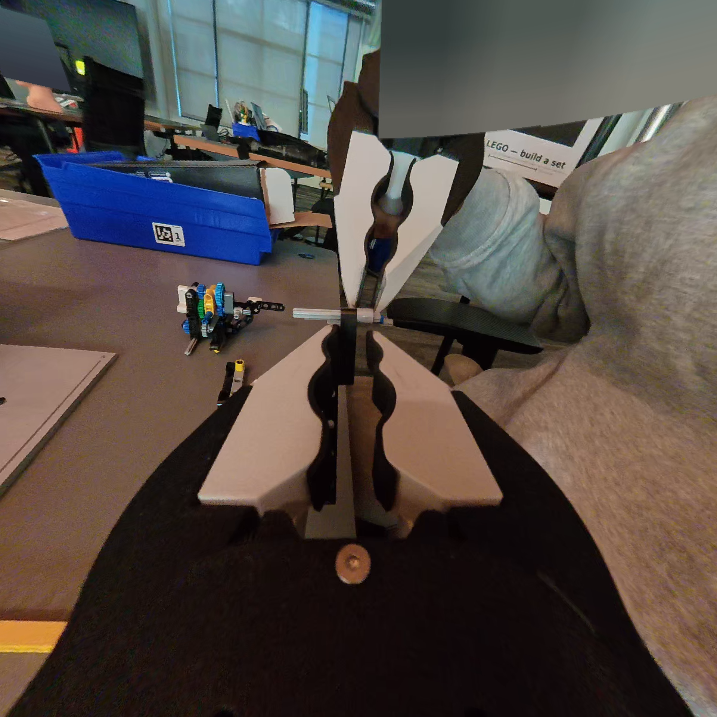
i need the depth for the counter at (116, 302)
Answer:
About 332 millimetres.
Work out how far the spot at (528, 408) is from the camera's viewpoint.
Answer:
About 191 millimetres.
What distance is the spot at (370, 286) from the camera at?
Answer:
About 2223 millimetres.
Less than 80 millimetres between the lens and the spot at (652, 238)? True or false?
Answer:
False.
